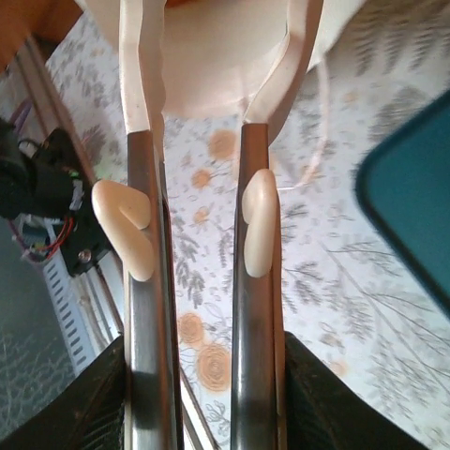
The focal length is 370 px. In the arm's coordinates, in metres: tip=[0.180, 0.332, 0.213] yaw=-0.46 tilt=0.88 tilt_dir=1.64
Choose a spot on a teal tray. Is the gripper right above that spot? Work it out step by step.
Teal tray: pixel (425, 185)
Spot straight below the gripper: (204, 350)
Gap right in the image ≈ 0.061 m
Gap up in the image ≈ 0.096 m
Image right, in the arm's axes = (cos(yaw), sin(yaw)) = (cos(-0.46), sin(-0.46)) = (0.896, -0.444)
Image up, in the arm's axes = (-sin(yaw), cos(yaw)) = (0.444, 0.896)
Move = gap right · image right + gap up · image up = 0.061 · (0.896, -0.444) + 0.096 · (0.444, 0.896) = (0.097, 0.059) m
Target = tip + move = (0.180, 0.332) + (0.097, 0.059) = (0.277, 0.391) m
Length of the move = √(0.097² + 0.059²) = 0.114 m
Lined up (within 0.02 m)? 0.114 ≥ 0.02, so no
